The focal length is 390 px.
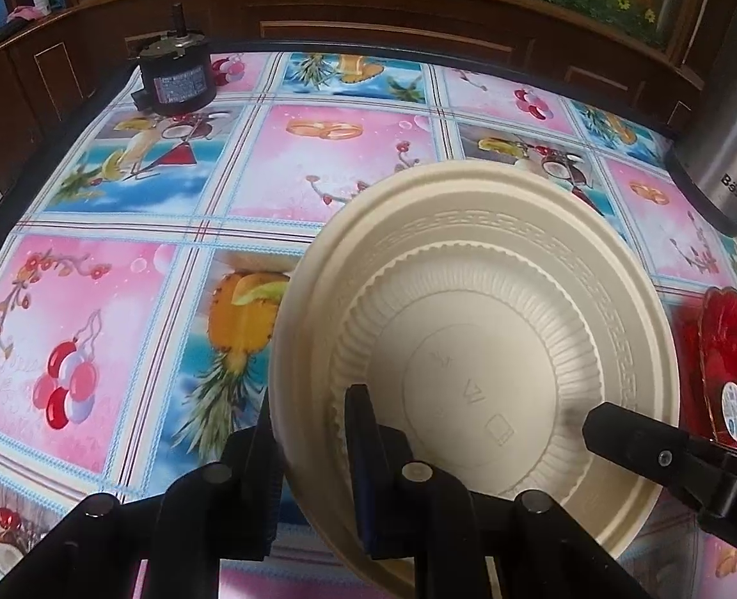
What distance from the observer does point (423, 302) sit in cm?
15.4

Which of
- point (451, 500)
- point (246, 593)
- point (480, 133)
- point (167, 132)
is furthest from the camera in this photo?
point (480, 133)

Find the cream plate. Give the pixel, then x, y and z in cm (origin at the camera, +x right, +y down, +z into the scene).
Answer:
(475,336), at (4.3, 1.5, 15.5)

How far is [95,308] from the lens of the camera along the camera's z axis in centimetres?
16.7

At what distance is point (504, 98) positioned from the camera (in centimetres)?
32.0

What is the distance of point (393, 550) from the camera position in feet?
0.225

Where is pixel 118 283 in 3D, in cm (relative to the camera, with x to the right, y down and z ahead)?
(-13.1, -0.8, 17.7)

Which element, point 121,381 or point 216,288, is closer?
point 121,381

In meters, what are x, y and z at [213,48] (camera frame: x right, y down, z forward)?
(-0.152, -0.264, 0.328)

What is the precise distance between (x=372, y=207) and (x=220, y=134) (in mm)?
188

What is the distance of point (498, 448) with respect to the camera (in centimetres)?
14.1

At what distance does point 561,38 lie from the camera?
0.818 meters

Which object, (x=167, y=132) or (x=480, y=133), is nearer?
(x=167, y=132)

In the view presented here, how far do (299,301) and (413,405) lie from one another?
2.54 inches

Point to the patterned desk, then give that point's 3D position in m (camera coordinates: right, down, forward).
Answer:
(91, 324), at (-0.138, 0.013, 0.163)

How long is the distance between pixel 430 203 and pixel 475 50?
1.021m

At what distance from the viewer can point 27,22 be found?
59.2cm

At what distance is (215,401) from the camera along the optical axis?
15.4 cm

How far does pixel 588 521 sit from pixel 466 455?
0.180ft
